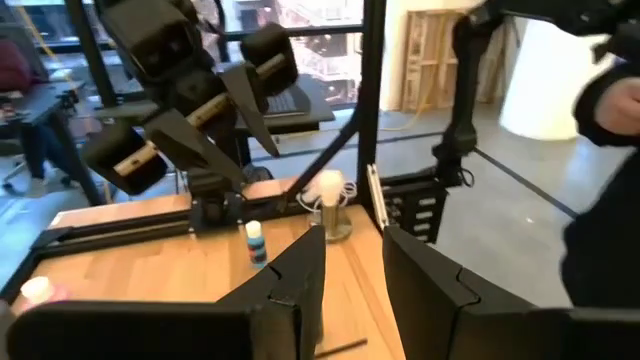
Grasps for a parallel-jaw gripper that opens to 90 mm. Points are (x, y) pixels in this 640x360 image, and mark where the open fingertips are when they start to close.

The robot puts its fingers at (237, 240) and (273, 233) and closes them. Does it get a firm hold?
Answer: Yes

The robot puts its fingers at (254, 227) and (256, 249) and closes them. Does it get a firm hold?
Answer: Yes

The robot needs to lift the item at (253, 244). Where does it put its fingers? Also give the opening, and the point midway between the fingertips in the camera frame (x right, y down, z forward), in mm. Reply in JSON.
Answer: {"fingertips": [[246, 246], [264, 229]], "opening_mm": 55, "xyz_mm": [-129, 104, 618]}

